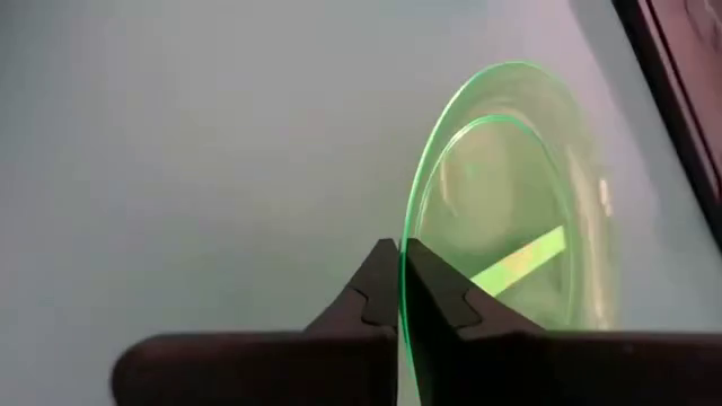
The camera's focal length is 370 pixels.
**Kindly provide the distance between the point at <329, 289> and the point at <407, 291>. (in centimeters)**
Looks like 5.2 cm.

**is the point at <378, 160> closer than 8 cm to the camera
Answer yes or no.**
no

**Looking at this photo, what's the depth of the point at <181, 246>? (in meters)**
Estimated at 0.117 m.

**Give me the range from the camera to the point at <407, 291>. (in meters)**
0.089 m, roughly.

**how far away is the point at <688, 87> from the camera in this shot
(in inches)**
The camera is 9.2 in from the point at <688, 87>.

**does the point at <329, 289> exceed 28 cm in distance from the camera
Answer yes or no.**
no

